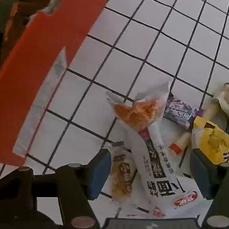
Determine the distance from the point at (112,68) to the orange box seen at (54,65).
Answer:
67mm.
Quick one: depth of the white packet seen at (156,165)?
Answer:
159mm.
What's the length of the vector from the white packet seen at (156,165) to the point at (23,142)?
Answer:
104mm.
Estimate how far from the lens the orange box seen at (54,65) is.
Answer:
182mm.
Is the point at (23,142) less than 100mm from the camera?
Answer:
No.
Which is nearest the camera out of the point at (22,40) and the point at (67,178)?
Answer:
The point at (67,178).
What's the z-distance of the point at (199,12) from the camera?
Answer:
266mm.
